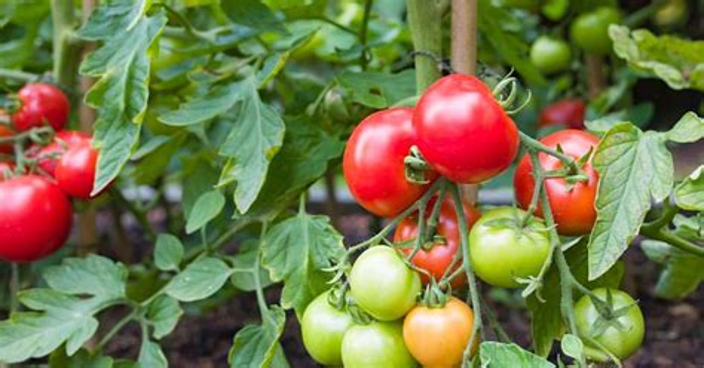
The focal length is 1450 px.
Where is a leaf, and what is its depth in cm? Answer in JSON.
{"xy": [626, 190], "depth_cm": 81.4}
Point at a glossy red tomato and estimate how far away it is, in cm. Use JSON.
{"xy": [382, 162], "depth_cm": 84.1}
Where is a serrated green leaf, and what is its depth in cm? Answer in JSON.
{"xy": [119, 80], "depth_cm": 95.1}
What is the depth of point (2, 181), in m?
1.068
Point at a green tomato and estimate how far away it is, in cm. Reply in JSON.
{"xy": [507, 247], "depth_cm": 80.7}
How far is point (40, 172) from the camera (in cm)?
110.0
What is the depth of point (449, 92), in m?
0.806
